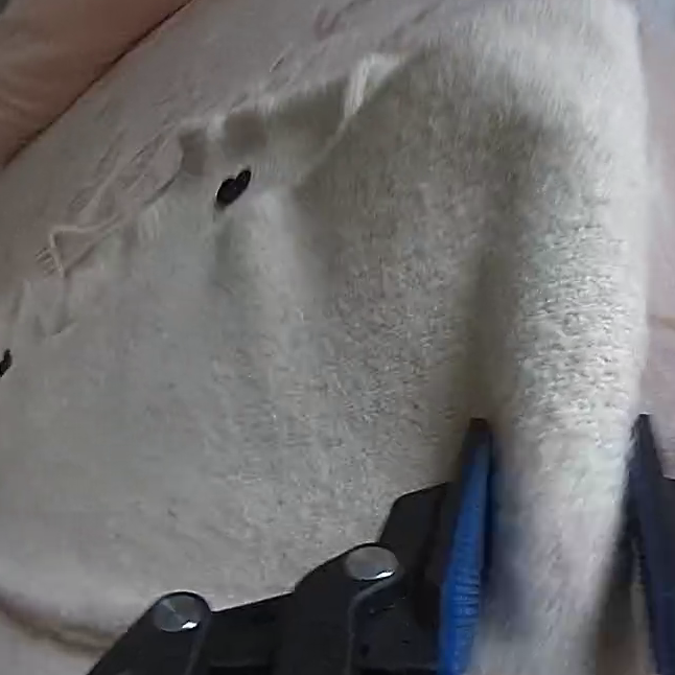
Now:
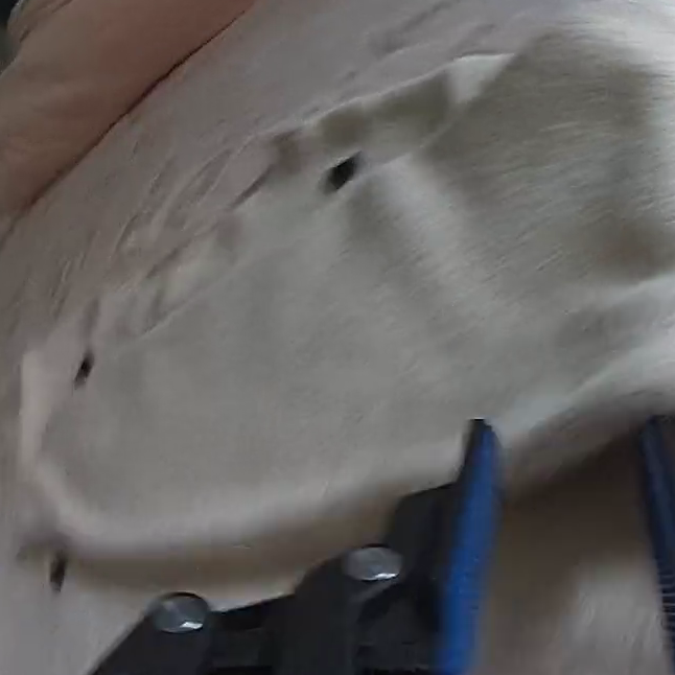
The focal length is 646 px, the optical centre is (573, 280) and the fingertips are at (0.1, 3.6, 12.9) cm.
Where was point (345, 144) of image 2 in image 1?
[244, 152]
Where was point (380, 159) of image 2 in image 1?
[269, 176]
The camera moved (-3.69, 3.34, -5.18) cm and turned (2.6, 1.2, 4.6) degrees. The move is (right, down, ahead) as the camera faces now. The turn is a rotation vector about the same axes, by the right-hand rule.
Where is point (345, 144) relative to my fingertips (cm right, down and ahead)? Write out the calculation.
In image 1: (244, 152)
Lens distortion: too large to triangulate
Depth by eye ≈ 29.7 cm
Right of the camera ≈ -11.2 cm
Down from the camera ≈ -6.6 cm
From the fingertips = (right, down, depth) - fingertips = (-11.2, -6.6, 29.7) - (0.1, 3.6, 12.9) = (-11.3, -10.2, 16.8) cm
Between the fingers? no
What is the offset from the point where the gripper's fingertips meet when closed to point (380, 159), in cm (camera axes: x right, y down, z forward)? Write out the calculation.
In image 1: (269, 176)
Lens distortion: too large to triangulate
Depth by eye ≈ 27.0 cm
Right of the camera ≈ -8.4 cm
Down from the camera ≈ -5.3 cm
From the fingertips = (right, down, depth) - fingertips = (-8.4, -5.3, 27.0) - (0.1, 3.6, 12.9) = (-8.5, -8.9, 14.1) cm
Between the fingers? no
